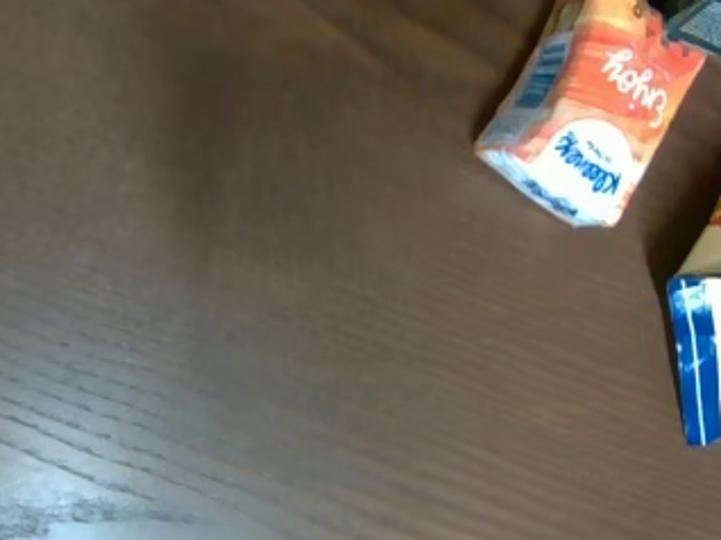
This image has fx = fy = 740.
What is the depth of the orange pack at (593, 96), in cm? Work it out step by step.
Actual span ≈ 5.3 cm
Edge pixels: (529, 59), (661, 135)
Apparent span = √((661 − 529)² + (135 − 59)²) = 152 px
Depth = focal length × actual span ÷ apparent span = 740 × 5.3 ÷ 152 = 25.8 cm
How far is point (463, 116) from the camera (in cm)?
27.5
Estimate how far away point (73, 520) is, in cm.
27.6
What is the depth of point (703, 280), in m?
0.27
